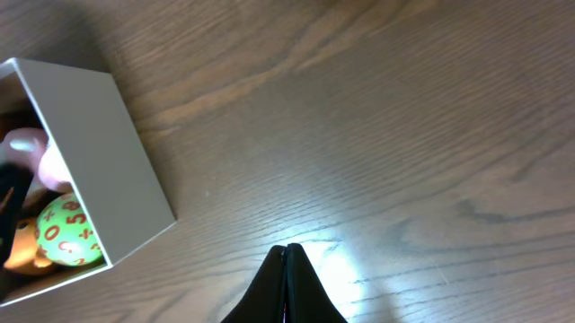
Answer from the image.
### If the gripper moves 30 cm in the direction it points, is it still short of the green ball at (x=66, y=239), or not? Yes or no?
no

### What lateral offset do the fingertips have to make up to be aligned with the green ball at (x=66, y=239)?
left: 189 mm

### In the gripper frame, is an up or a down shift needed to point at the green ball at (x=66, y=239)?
down

